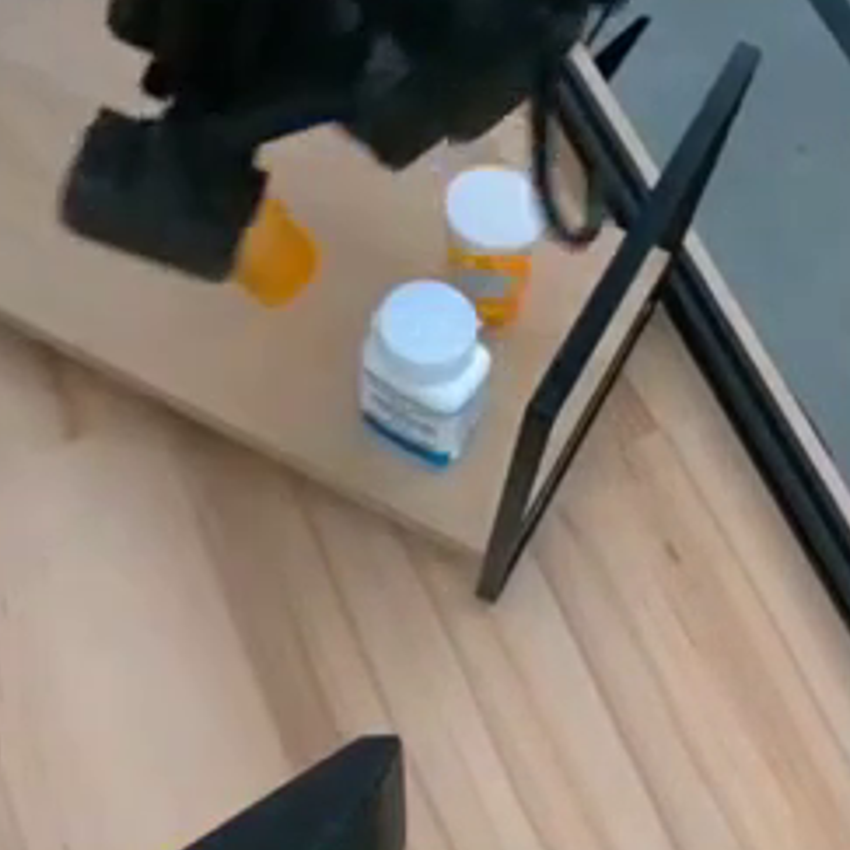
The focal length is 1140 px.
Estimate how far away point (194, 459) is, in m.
0.55
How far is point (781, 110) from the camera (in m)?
1.87
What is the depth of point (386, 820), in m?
0.10
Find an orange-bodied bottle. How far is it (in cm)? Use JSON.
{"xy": [274, 264], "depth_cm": 51.1}
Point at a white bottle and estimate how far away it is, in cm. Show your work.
Pixel: (425, 379)
Endpoints: (364, 344), (484, 392)
Span in pixels = √((484 - 364)² + (392 - 344)²) = 129 px
True span ≈ 5.2 cm
Depth = focal length · true span / span in pixels = 1140 · 5.2 / 129 = 46.0 cm
